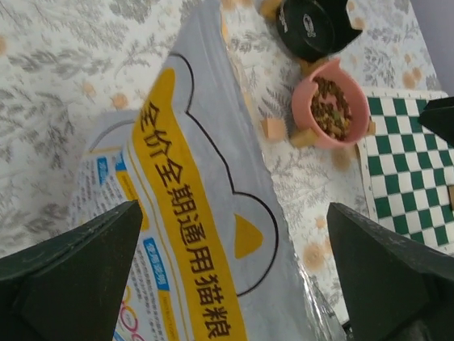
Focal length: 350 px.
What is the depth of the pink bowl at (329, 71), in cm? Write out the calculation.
True span ≈ 13.0 cm
Edges: (306, 77), (355, 142)
Span in the image = sqrt((355 - 306)^2 + (142 - 77)^2) = 81 px
Distance from the camera = focal length * true span / span in the image = 350 * 13.0 / 81 = 56.2 cm
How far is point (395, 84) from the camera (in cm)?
69.6
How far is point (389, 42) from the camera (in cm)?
71.7
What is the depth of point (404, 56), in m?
0.733
